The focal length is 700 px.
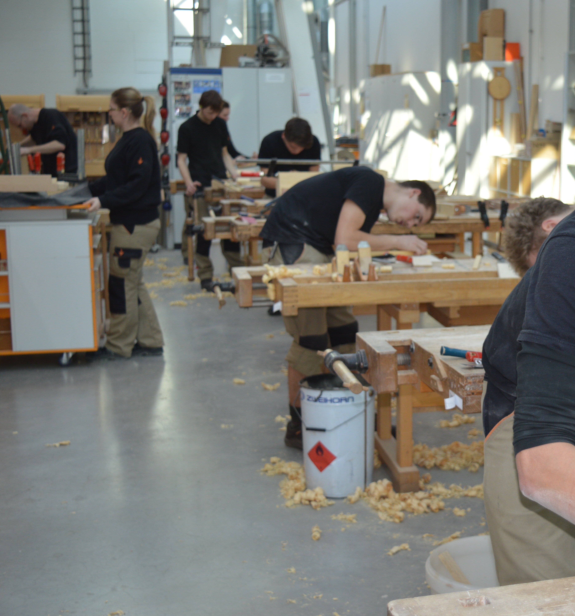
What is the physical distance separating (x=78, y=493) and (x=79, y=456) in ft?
1.28

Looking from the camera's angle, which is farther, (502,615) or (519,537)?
(519,537)

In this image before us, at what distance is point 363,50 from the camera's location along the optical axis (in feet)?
46.7

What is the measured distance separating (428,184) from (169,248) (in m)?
4.76

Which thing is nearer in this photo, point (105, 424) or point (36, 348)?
point (105, 424)

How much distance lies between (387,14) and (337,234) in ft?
36.5

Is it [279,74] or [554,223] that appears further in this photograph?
[279,74]

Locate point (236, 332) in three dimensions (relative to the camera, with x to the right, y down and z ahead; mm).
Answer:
(-399, 186, 5391)

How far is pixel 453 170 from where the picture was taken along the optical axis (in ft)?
33.5

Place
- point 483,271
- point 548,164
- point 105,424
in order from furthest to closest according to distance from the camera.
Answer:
point 548,164
point 105,424
point 483,271

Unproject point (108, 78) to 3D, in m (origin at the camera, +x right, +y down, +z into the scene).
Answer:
(-3.59, -4.60, 13.93)

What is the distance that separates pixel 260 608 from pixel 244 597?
78 millimetres

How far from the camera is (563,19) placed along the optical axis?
294 inches

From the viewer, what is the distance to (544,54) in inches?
311

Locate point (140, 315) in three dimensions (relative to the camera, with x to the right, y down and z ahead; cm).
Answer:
(-100, 5, 476)

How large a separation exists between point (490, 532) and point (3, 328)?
410 cm

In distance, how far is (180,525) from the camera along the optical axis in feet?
8.59

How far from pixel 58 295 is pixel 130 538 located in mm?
2233

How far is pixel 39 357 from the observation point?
477 cm

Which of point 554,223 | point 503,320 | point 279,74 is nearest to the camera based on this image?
point 503,320

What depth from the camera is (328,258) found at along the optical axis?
3447 millimetres

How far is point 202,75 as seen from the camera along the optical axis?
333 inches

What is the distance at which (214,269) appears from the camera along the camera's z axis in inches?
313
